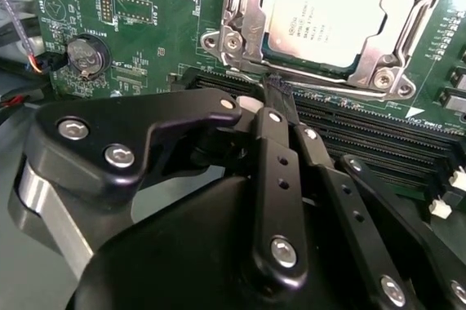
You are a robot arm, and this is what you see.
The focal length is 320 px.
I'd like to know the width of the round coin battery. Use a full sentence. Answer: The estimated width of the round coin battery is 23 mm.
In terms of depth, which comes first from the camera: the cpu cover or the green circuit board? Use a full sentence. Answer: Looking at the cpu cover and the green circuit board, the camera sits closer to the cpu cover.
